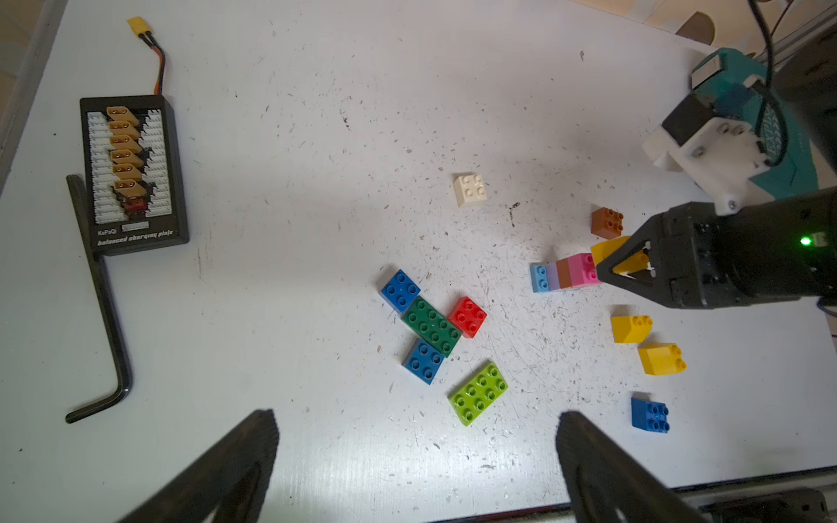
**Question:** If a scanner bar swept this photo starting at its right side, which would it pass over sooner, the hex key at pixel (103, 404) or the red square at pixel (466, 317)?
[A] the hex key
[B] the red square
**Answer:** [B] the red square

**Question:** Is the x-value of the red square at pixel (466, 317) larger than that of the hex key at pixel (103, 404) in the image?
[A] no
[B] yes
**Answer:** [B] yes

